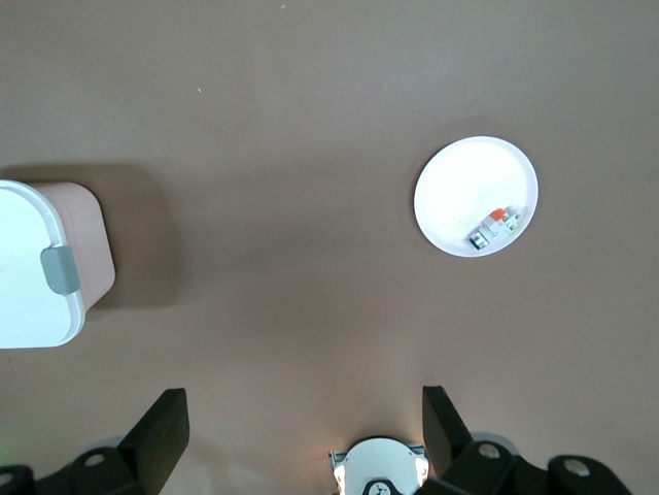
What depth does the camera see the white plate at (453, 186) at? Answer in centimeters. ~61cm
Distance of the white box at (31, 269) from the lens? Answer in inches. ~21in
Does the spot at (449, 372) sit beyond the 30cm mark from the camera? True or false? true
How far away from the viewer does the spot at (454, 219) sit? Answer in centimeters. ~63cm
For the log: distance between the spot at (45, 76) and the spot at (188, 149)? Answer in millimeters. ~232mm
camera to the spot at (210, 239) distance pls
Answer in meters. ~0.66m
